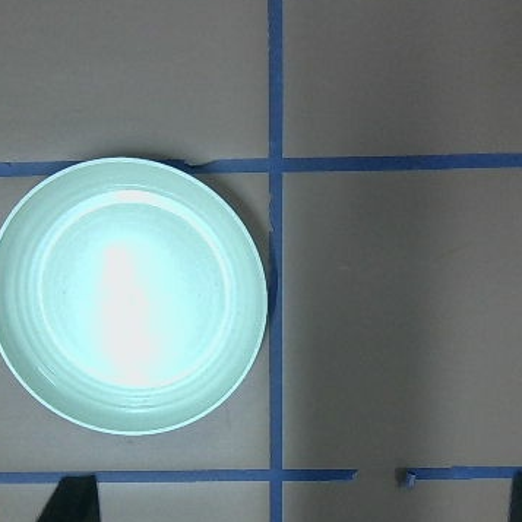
Compute the distance from the fingertips to the plate near (127, 300). (Unit: meters) Reply in plain English.
Straight-line range from the fingertips to the plate near (127, 300): 0.354 meters.
